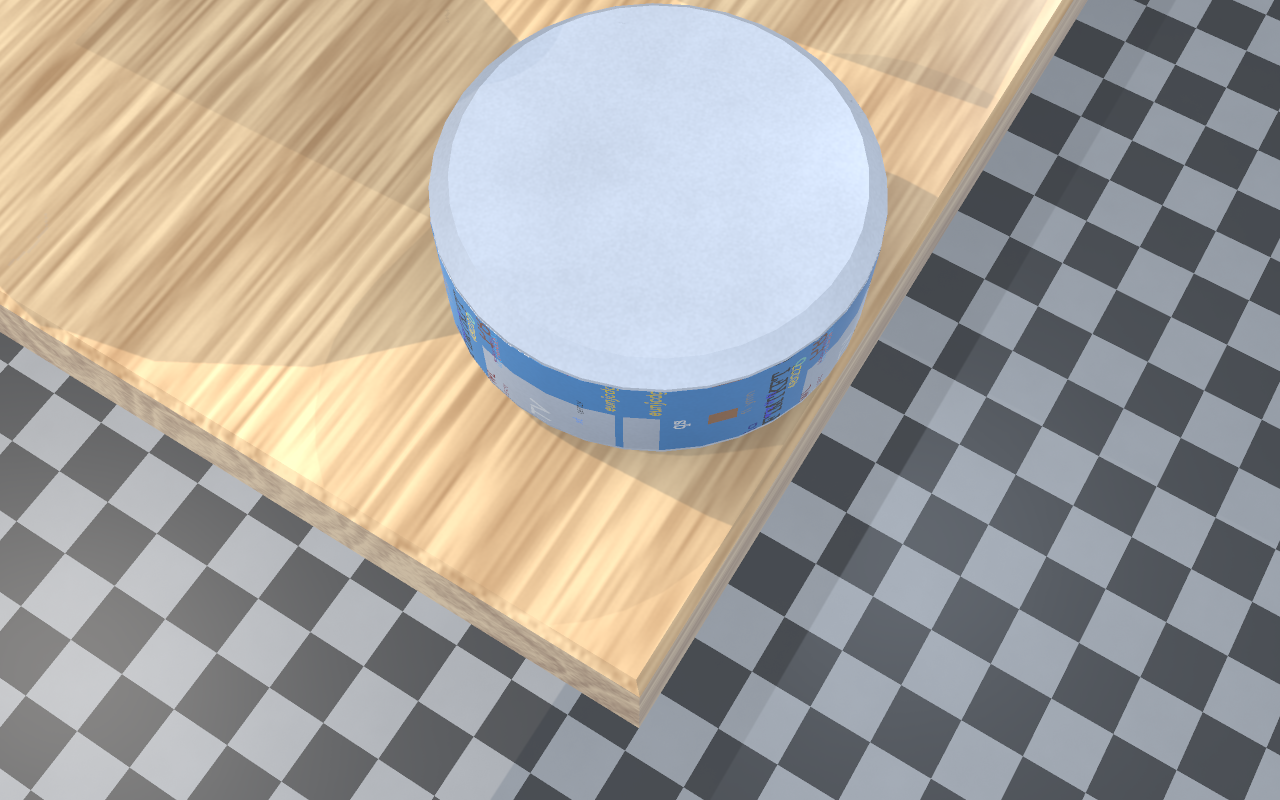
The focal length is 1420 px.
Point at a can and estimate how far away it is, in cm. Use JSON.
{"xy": [657, 224], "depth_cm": 25.5}
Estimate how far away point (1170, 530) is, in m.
1.018
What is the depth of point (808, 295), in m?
0.249
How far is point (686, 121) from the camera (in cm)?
26.5
